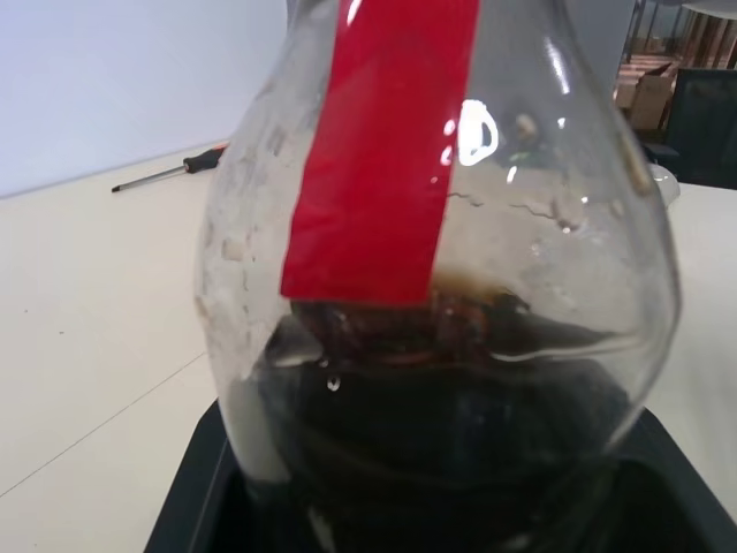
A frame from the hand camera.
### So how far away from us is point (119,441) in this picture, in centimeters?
About 21.7cm.

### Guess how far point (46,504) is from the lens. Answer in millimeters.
Its depth is about 188mm.

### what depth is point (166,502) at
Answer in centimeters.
Looks like 6.5cm.

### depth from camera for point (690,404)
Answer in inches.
Looks like 9.3in.

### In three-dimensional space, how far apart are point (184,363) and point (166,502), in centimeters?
Best guess: 21.6cm.

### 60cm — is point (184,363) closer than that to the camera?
yes

